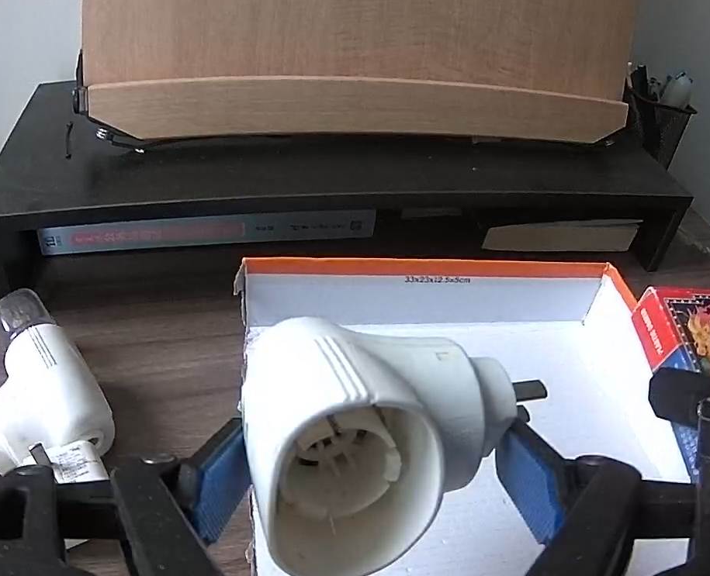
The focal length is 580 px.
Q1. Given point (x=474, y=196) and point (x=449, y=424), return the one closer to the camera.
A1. That would be point (x=449, y=424).

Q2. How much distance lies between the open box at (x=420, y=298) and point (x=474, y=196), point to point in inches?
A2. Estimated: 2.8 inches.

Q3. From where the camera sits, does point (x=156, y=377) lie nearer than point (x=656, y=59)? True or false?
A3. true

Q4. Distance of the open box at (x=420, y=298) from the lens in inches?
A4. The camera is 13.2 inches from the open box at (x=420, y=298).

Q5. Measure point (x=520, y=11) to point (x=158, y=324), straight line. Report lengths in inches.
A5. Best guess: 12.3 inches.

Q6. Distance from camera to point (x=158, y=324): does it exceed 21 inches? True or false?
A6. false

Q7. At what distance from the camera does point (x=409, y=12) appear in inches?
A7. Roughly 13.3 inches.

